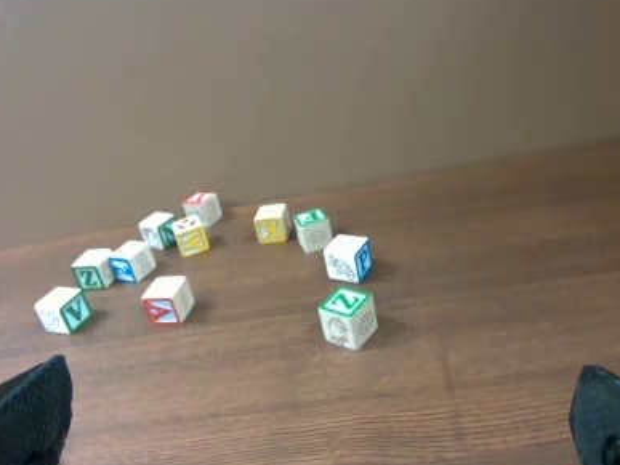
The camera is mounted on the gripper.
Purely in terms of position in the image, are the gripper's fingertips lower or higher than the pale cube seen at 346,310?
Lower.

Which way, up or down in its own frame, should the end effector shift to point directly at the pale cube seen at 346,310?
Down.

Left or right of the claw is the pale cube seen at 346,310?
Right.

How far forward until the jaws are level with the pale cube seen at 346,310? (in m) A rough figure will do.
0.24 m.

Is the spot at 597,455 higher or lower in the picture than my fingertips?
Lower.

